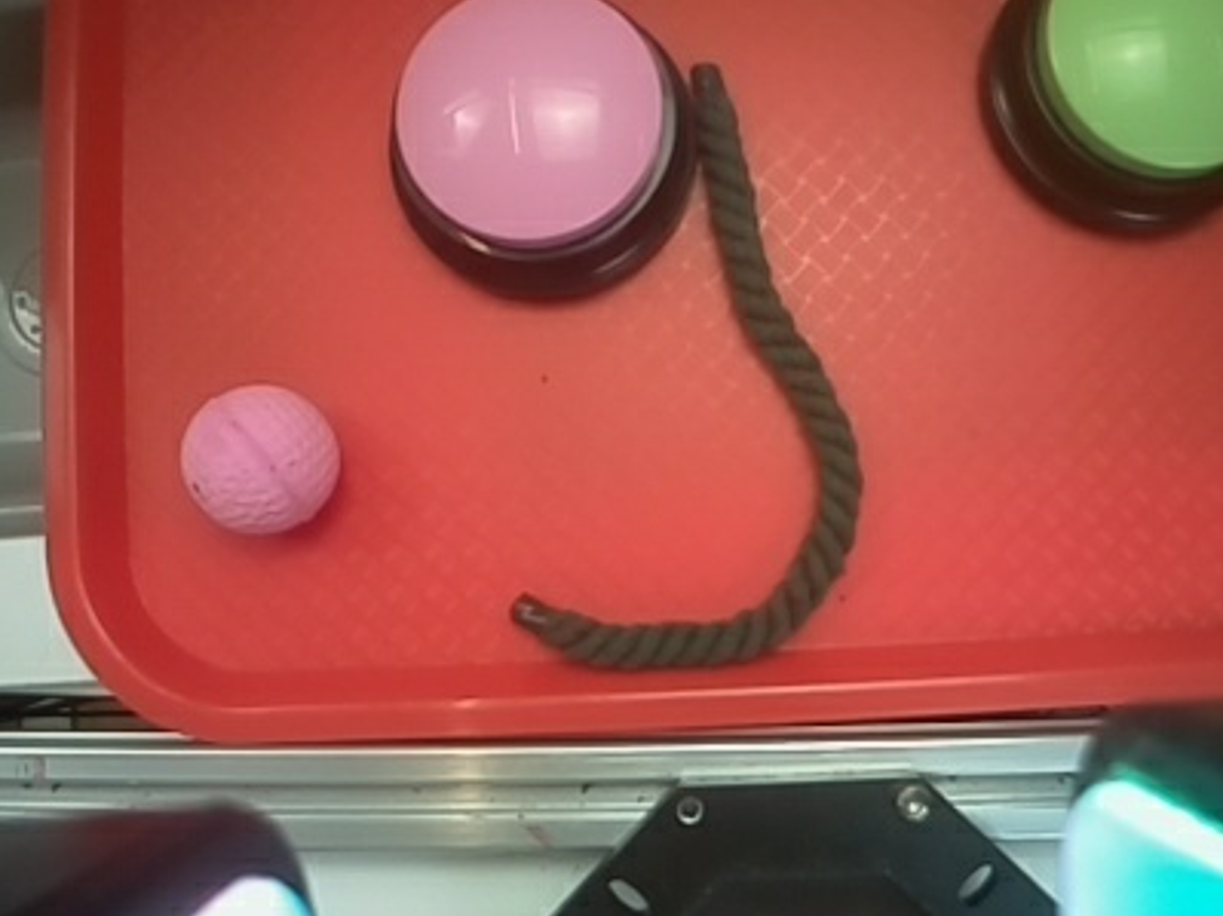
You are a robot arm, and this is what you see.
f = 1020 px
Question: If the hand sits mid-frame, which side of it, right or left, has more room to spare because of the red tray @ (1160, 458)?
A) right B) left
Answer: B

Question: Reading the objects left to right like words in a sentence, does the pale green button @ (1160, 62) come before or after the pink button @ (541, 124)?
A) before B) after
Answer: B

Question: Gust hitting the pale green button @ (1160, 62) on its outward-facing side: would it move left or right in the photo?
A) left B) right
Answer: A

